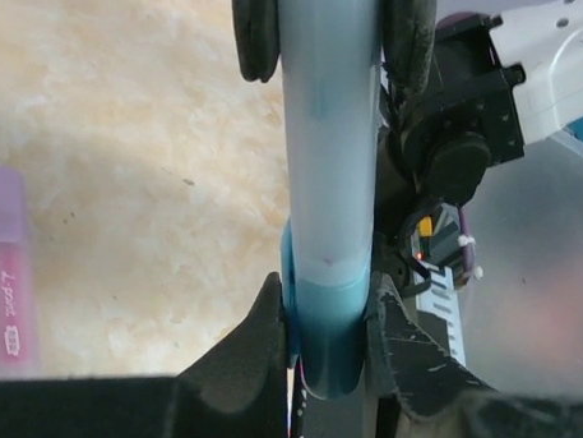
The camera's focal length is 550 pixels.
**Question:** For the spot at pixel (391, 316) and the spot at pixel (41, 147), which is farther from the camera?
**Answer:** In this photo, of the spot at pixel (391, 316) and the spot at pixel (41, 147), the more distant one is the spot at pixel (41, 147).

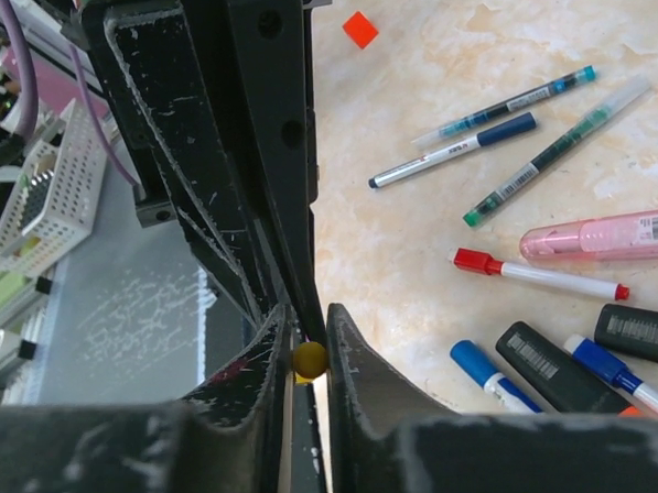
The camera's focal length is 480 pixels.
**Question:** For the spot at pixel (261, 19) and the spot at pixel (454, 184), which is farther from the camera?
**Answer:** In this photo, of the spot at pixel (261, 19) and the spot at pixel (454, 184), the more distant one is the spot at pixel (454, 184).

